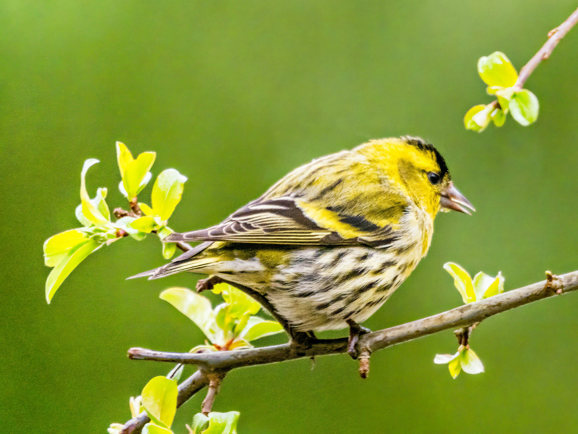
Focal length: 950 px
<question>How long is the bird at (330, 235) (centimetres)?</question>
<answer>11.7 cm.</answer>
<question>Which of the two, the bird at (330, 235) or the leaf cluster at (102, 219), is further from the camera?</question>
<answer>The bird.</answer>
